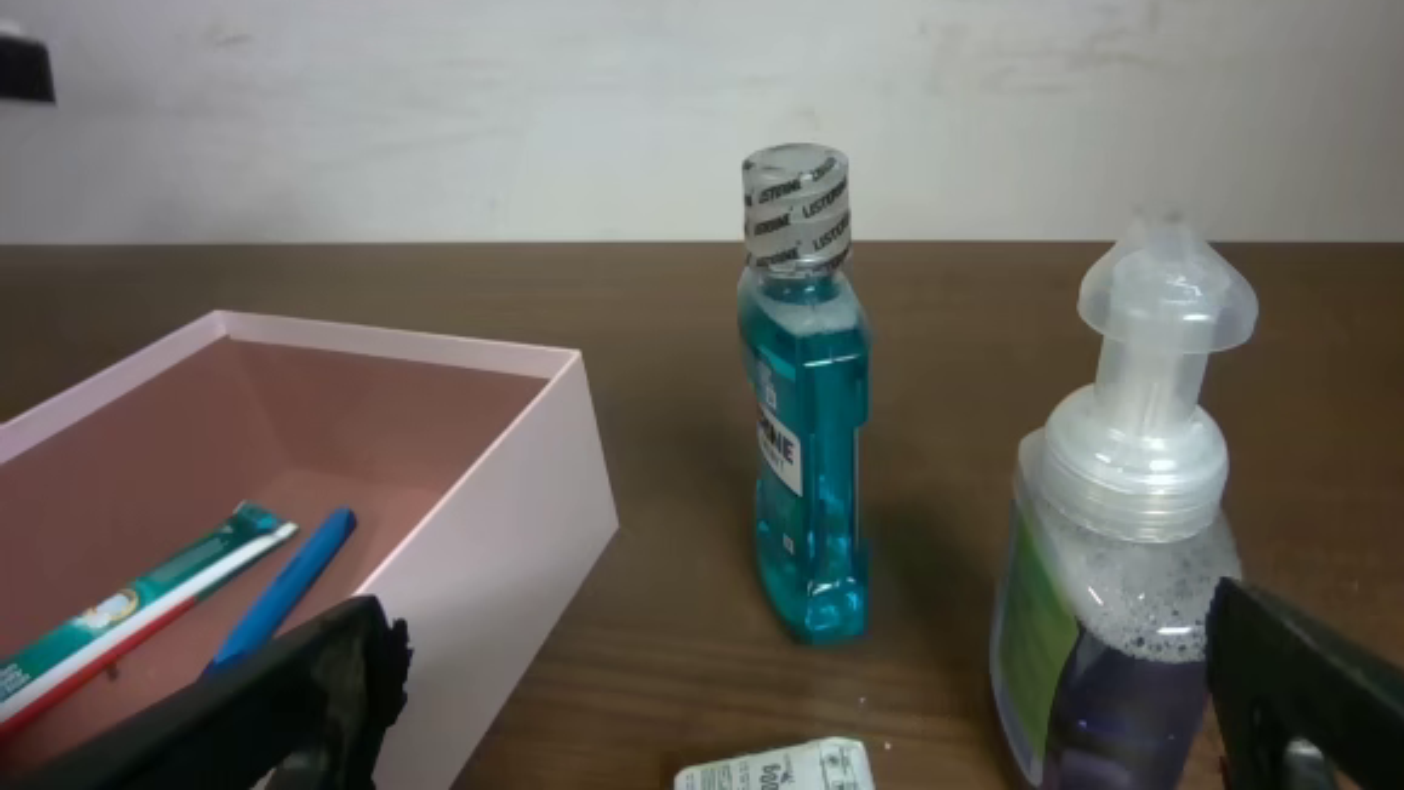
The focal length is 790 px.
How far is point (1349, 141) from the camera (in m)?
0.538
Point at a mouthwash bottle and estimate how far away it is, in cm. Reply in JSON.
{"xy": [801, 308], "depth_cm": 23.0}
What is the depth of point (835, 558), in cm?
27.1
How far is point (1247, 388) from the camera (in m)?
0.421
